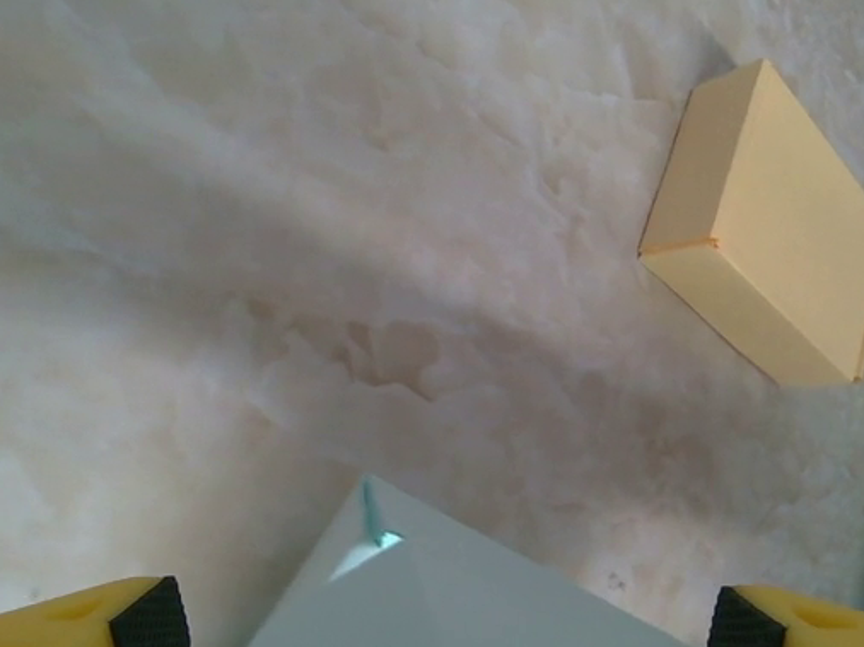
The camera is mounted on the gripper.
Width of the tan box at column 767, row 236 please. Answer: approximately 16.9 cm
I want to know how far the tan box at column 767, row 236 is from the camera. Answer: approximately 31.5 cm
